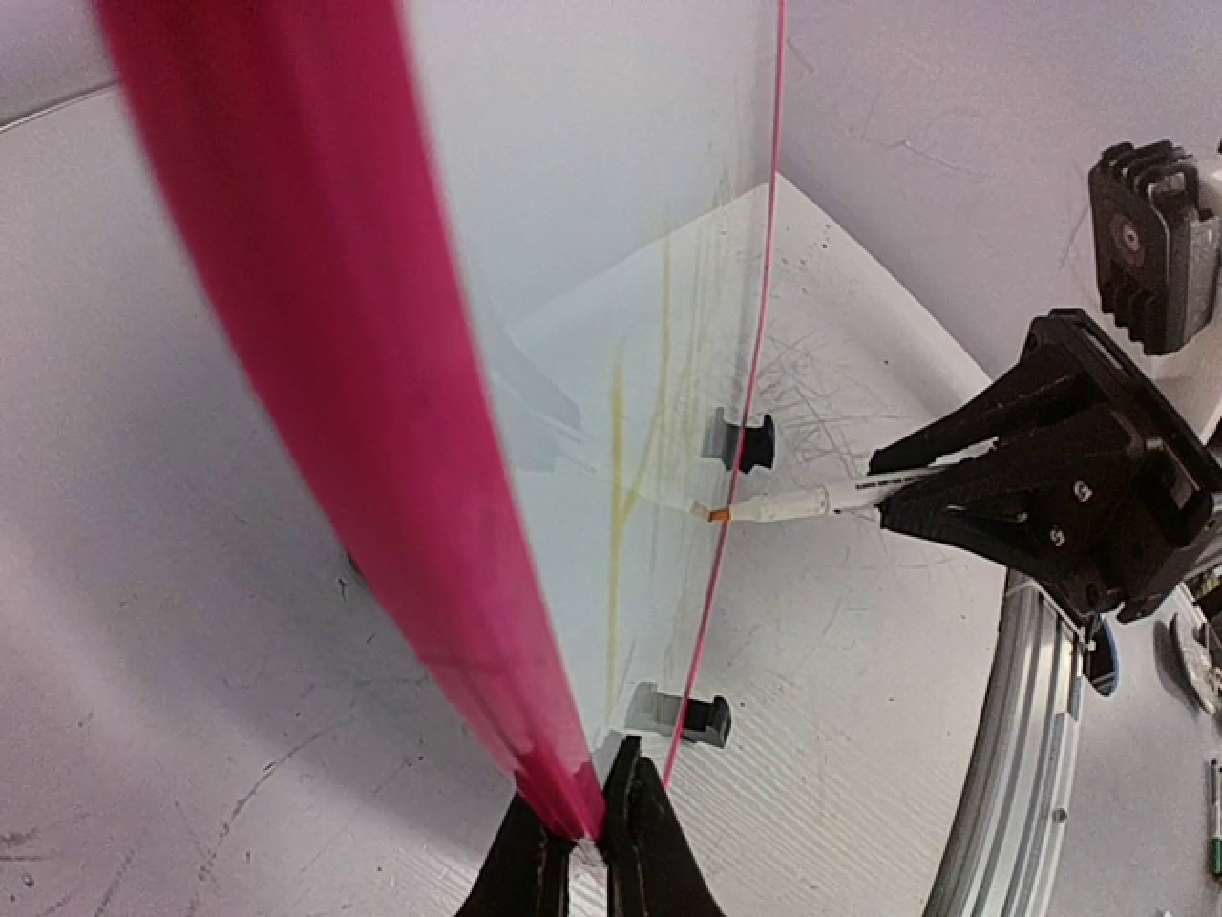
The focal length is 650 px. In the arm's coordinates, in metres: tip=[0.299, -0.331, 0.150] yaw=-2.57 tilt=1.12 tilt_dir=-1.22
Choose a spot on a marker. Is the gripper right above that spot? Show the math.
Marker: at (860, 491)
Where the gripper would land: (422, 813)
Error right in the picture ≈ 0.095 m
Error up in the picture ≈ 0.085 m
Picture right, in the arm's axes = (cos(yaw), sin(yaw)) = (cos(-2.57), sin(-2.57)) = (-0.841, -0.541)
Picture up, in the arm's axes = (-sin(yaw), cos(yaw)) = (0.541, -0.841)
Move = error right · picture right + error up · picture up = 0.095 · (-0.841, -0.541) + 0.085 · (0.541, -0.841) = (-0.034, -0.123) m
Target = tip + move = (0.299, -0.331) + (-0.034, -0.123) = (0.265, -0.454) m
Distance to move = √((-0.034)² + (-0.123)²) = 0.128 m
Lined up (within 0.02 m)? 0.128 ≥ 0.02, so no
